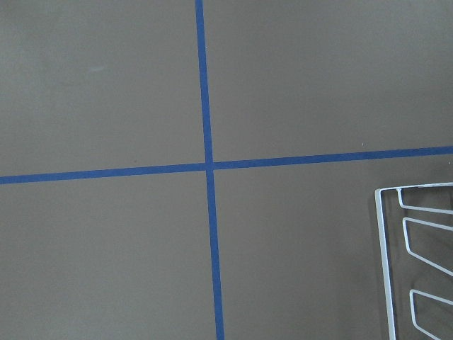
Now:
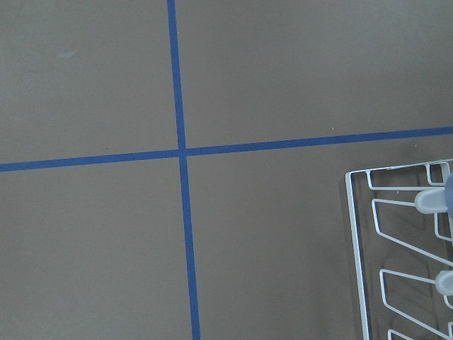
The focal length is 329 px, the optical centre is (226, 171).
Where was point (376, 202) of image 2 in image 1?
[407, 221]
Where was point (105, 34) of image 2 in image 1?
[135, 48]
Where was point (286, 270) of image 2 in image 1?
[312, 287]
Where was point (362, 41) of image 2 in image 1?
[394, 55]
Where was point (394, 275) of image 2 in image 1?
[425, 296]
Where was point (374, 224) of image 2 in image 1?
[405, 242]
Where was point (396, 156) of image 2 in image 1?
[428, 173]
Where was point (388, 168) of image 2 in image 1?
[420, 186]
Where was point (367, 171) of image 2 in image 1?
[398, 188]
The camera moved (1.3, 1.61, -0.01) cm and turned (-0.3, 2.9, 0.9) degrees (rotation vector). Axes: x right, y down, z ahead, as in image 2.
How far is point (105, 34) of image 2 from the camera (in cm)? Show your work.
In image 1: (135, 48)
Lens distortion: small
Corrected for the turn = (135, 48) rotated by (0.3, -2.9, -0.9) degrees = (115, 46)
Parallax in y = 46 - 34 = 12 px
Pixels from centre = 46 - 171 = -125 px
Depth = (focal length × move down - pixels from centre × move ahead) / parallax = (329 × 1.61 - (-125) × (-0.01)) / 12 = (529.69 - 1.25) / 12 = 528.44 / 12 = 44.0 cm
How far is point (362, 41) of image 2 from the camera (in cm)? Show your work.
In image 1: (394, 55)
Lens distortion: small
Corrected for the turn = (394, 55) rotated by (0.3, -2.9, -0.9) degrees = (372, 53)
Parallax in y = 53 - 41 = 12 px
Pixels from centre = 53 - 171 = -118 px
Depth = (focal length × move down - pixels from centre × move ahead) / parallax = (329 × 1.61 - (-118) × (-0.01)) / 12 = (529.69 - 1.18) / 12 = 528.51 / 12 = 44.0 cm
